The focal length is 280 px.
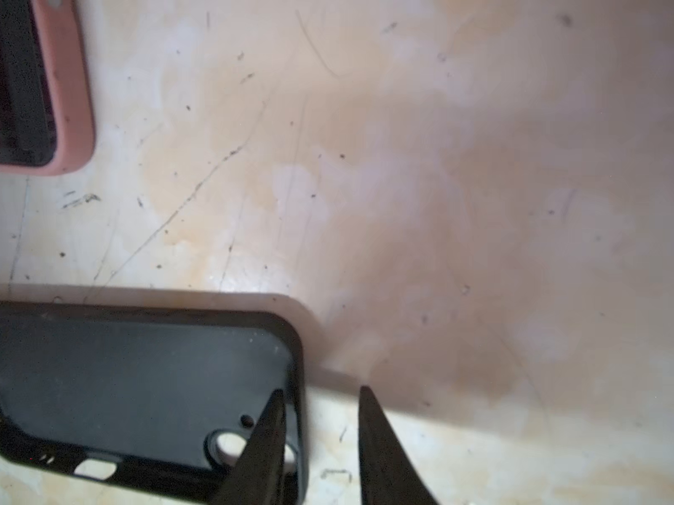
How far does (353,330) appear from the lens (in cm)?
9.4

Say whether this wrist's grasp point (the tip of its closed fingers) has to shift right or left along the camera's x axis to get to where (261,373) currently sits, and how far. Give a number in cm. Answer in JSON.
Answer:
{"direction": "left", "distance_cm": 1.9}

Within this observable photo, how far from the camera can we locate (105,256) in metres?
0.096

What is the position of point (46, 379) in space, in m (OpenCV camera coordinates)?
(-0.123, 0.050, 0.112)

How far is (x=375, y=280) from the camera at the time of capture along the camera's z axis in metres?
0.089

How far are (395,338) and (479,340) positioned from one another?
0.082ft

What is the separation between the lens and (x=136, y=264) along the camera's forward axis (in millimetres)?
96

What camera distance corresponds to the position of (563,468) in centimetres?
10.1

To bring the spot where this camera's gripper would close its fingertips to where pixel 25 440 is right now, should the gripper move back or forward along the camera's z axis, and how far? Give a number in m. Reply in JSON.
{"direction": "forward", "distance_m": 0.030}

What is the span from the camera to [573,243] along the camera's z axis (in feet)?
0.264

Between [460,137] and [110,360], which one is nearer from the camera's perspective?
[460,137]

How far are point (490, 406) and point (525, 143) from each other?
0.076 meters

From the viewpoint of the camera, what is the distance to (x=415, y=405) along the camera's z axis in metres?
0.100

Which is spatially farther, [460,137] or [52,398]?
[52,398]

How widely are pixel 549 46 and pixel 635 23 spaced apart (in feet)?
0.054

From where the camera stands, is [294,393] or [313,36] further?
[294,393]

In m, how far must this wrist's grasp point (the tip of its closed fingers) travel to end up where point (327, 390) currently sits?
0.009

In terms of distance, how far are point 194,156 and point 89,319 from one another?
7.2cm

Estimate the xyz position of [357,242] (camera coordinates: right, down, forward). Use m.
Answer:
(0.006, -0.003, 0.086)

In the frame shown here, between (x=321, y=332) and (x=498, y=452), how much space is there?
71 millimetres

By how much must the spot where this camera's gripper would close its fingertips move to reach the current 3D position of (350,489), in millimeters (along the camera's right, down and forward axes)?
(13, 39, 19)

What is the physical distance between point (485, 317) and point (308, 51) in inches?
3.40

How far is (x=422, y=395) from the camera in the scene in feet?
0.323

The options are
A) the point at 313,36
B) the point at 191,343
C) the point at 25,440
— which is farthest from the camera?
the point at 25,440

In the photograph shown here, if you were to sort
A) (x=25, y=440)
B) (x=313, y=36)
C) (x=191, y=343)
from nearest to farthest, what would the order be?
(x=313, y=36)
(x=191, y=343)
(x=25, y=440)

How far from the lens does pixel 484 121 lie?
0.074 metres

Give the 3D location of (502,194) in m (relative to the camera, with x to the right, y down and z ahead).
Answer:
(0.044, -0.015, 0.078)
